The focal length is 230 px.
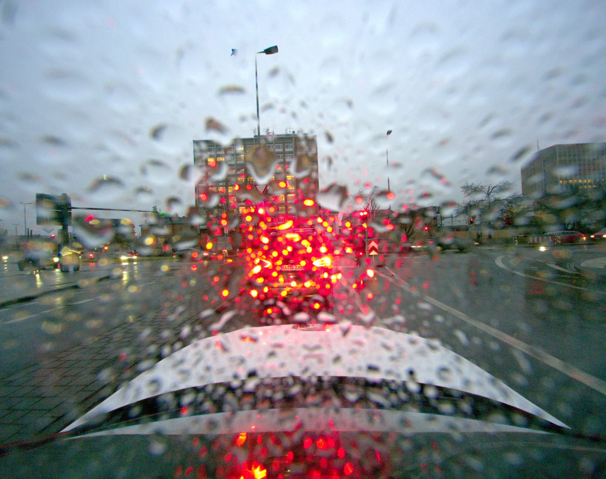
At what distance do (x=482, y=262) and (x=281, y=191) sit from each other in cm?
1148

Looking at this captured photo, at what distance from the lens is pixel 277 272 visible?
480cm

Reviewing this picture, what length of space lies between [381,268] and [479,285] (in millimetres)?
5399

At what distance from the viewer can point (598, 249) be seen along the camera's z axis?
44.9 feet

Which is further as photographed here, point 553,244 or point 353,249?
point 553,244

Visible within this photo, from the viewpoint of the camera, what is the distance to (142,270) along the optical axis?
5176cm

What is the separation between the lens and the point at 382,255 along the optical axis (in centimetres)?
1232

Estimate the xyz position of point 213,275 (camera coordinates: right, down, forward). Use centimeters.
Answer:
(-1154, 458, 2799)

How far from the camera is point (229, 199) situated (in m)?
12.3

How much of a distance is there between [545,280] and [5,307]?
16894 millimetres

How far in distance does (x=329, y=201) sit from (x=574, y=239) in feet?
91.9

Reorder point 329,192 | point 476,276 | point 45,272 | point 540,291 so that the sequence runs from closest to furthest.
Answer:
1. point 540,291
2. point 476,276
3. point 329,192
4. point 45,272

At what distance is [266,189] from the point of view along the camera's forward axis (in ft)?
41.9

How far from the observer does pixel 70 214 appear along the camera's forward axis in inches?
725

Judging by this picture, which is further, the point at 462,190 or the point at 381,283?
the point at 462,190

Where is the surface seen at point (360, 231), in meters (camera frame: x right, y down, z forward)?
(2.96, -0.36, 12.52)

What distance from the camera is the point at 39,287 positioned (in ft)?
32.0

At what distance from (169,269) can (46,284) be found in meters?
48.5

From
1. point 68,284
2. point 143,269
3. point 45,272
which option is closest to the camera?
point 68,284

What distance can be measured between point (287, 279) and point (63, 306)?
627 cm

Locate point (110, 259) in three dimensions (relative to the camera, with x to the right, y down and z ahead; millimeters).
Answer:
(-26136, 2808, 30055)

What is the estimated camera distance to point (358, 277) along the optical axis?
12484 mm

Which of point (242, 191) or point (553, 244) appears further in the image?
point (553, 244)
